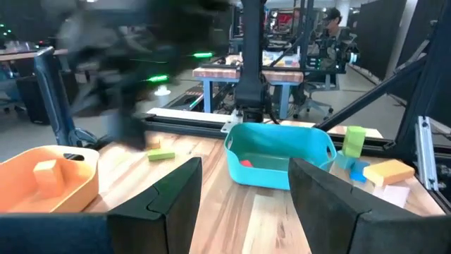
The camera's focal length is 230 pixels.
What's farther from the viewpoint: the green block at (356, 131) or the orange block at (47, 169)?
the green block
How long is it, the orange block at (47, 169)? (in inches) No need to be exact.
roughly 3 in
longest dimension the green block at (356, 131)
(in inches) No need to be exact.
roughly 3 in
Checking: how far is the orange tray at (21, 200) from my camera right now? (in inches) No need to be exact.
roughly 16 in
